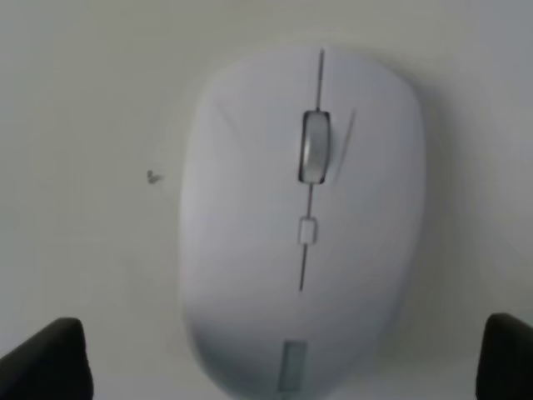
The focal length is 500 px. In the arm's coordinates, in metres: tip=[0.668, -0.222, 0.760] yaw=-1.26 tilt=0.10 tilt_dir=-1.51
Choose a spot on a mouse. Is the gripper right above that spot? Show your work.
Mouse: at (301, 226)
Going straight down, the gripper lands at: (278, 302)
Offset right in the picture ~ 0.006 m
Offset up in the picture ~ 0.019 m
Picture right, in the arm's axes = (cos(yaw), sin(yaw)) = (cos(-1.26), sin(-1.26)) = (0.306, -0.952)
Picture up, in the arm's axes = (-sin(yaw), cos(yaw)) = (0.952, 0.306)
Move = offset right * picture right + offset up * picture up = 0.006 * (0.306, -0.952) + 0.019 * (0.952, 0.306) = (0.020, 0.000) m
Goal = tip + move = (0.668, -0.222) + (0.020, 0.000) = (0.688, -0.222) m
Distance to move = sqrt(0.020**2 + 0.000**2) = 0.02000 m
Lined up (within 0.02 m)? 0.02000 >= 0.02, so no
